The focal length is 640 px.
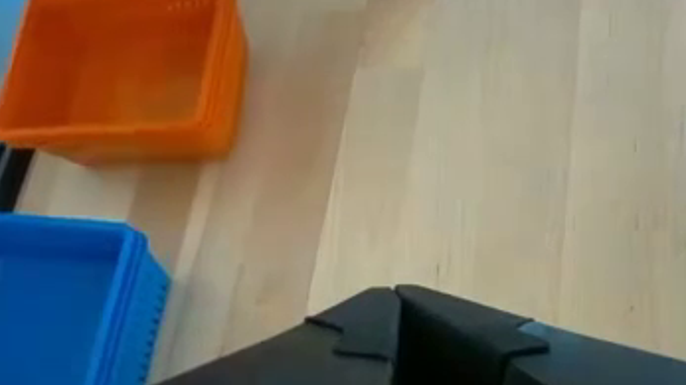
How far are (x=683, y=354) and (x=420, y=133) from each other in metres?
0.19

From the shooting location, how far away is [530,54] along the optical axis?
416 millimetres

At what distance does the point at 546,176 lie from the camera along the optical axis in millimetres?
378

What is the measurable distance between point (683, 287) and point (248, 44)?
0.32m

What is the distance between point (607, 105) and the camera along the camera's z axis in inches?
15.28

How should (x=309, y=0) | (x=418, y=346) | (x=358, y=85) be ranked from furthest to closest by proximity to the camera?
(x=309, y=0) > (x=358, y=85) > (x=418, y=346)

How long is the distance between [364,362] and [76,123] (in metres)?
0.47

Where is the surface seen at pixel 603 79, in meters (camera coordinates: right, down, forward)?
(0.159, -0.069, 0.396)

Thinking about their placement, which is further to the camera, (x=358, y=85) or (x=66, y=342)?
(x=358, y=85)

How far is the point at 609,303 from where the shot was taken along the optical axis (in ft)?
1.11

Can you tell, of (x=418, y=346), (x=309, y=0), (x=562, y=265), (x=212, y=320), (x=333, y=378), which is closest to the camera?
(x=333, y=378)

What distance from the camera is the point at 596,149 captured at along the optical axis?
14.87 inches

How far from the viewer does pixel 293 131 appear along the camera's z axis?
43.5cm

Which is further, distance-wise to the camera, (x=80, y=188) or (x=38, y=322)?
(x=80, y=188)

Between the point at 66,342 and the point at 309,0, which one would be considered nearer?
the point at 66,342

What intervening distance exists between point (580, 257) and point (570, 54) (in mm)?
136

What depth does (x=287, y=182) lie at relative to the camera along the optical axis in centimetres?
41.9

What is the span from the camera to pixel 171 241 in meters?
0.42

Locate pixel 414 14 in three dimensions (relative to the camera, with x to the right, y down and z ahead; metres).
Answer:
(0.050, -0.124, 0.454)

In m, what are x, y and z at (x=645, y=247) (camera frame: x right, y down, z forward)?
(0.163, 0.030, 0.347)

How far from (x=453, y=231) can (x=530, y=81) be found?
11.2 centimetres

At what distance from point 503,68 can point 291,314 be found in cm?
20.7

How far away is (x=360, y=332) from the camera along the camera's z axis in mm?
77
